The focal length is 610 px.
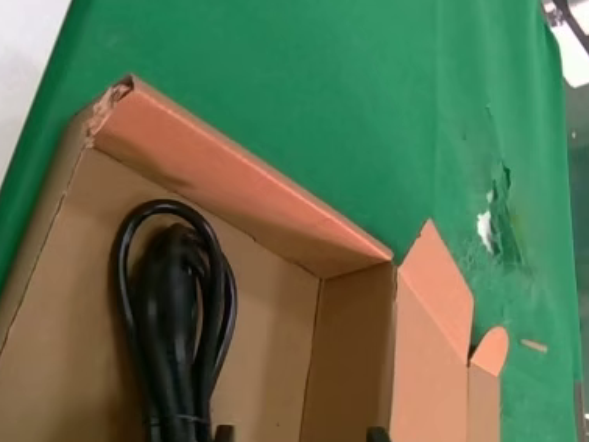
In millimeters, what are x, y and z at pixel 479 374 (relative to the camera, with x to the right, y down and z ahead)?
(143, 119, 478)

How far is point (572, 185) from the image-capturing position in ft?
10.347

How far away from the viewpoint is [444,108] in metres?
0.546

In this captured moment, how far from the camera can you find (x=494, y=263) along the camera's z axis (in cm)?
55.0

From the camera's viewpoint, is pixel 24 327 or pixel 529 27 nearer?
pixel 24 327

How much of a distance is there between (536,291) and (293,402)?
362 millimetres

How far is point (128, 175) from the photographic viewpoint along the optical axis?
0.281 meters

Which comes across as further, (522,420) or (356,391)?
(522,420)

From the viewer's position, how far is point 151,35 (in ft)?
1.016

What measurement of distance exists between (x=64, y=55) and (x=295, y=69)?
0.167 metres

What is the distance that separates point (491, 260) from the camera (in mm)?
546

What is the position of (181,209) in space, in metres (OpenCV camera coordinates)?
(-0.054, -0.006, 0.287)

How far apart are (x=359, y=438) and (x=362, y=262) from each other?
0.093 m

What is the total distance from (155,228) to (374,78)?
0.249 metres

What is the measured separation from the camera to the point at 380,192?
0.440 meters

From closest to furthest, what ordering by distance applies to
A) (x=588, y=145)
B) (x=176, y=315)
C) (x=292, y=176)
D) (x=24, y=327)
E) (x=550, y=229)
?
(x=24, y=327) → (x=176, y=315) → (x=292, y=176) → (x=550, y=229) → (x=588, y=145)

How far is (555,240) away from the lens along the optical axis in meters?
0.670
